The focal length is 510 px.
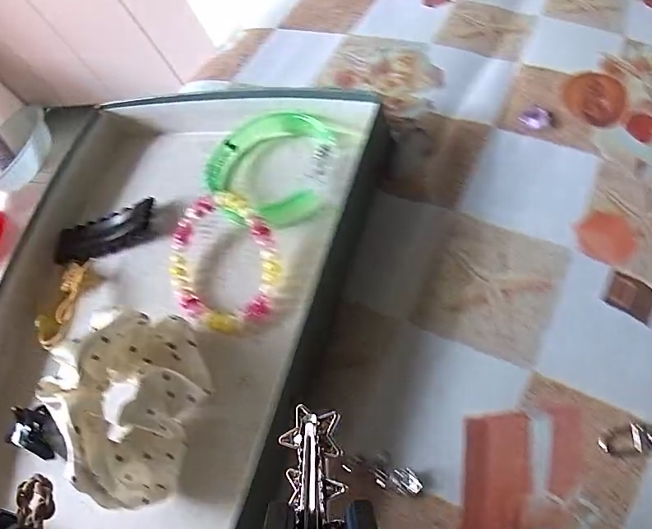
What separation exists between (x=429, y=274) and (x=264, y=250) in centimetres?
8.0

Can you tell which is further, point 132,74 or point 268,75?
point 132,74

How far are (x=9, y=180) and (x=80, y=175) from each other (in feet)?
4.309

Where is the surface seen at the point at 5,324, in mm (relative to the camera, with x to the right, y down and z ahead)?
(-201, 26, 272)

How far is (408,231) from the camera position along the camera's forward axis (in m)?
0.250

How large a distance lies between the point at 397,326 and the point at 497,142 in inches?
4.78

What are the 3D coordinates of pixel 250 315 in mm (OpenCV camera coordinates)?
(-36, 24, 242)

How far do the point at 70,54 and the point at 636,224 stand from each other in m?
1.305

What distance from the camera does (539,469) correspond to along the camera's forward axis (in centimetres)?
17.9

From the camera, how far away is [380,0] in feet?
1.184

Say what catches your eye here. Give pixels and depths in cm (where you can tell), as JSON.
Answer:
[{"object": "checkered tablecloth", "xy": [535, 290], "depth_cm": 21.7}, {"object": "silver star hair clip", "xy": [309, 480]}]

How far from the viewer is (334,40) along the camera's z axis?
13.61 inches

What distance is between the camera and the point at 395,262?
24.4 cm

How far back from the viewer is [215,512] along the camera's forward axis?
0.666 ft

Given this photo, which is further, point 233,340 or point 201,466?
point 233,340

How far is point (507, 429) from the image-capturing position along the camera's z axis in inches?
7.52

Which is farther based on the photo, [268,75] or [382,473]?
[268,75]

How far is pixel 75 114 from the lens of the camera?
1445mm
